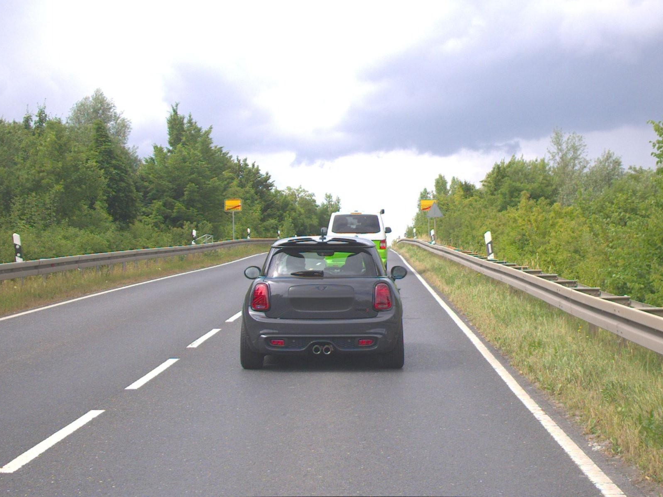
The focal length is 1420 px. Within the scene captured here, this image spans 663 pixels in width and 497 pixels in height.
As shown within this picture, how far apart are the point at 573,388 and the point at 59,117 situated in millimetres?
48183

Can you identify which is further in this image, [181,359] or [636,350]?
[181,359]

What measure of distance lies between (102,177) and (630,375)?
3924cm

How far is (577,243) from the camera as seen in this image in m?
34.7

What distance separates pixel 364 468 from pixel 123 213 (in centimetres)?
4888

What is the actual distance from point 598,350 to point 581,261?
18.8 m

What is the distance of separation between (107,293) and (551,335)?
51.8 ft

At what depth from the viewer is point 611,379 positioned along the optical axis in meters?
12.5

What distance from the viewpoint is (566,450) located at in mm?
9809

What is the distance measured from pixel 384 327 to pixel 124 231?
116 feet

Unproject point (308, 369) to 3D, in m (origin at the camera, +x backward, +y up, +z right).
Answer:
(-15.19, -1.29, -0.24)

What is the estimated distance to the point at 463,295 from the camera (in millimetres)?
29653

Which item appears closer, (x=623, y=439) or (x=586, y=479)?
(x=586, y=479)

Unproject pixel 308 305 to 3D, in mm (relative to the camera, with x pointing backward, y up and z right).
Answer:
(-14365, -571, -226)

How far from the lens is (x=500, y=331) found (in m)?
19.7

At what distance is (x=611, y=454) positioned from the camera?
379 inches

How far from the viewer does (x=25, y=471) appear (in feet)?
29.2

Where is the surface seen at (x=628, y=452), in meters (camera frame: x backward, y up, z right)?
(-9.51, -1.36, 1.99)

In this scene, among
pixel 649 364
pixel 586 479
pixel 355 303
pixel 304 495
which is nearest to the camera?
pixel 304 495

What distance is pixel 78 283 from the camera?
1205 inches

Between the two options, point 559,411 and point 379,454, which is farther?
point 559,411

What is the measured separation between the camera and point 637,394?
35.7ft

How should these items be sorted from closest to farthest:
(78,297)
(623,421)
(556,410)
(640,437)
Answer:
(640,437)
(623,421)
(556,410)
(78,297)
